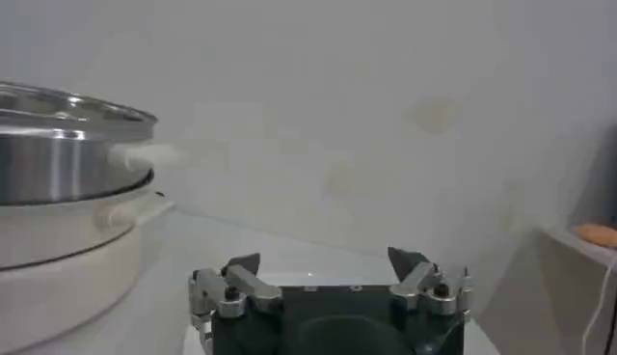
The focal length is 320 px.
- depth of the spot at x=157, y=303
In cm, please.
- About 39.7 centimetres
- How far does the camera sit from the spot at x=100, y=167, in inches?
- About 11.5 inches
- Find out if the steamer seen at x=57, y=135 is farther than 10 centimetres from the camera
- Yes
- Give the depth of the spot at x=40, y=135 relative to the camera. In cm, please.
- About 24.7 centimetres
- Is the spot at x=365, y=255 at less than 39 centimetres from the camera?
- No
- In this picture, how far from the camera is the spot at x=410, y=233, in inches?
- About 26.2 inches
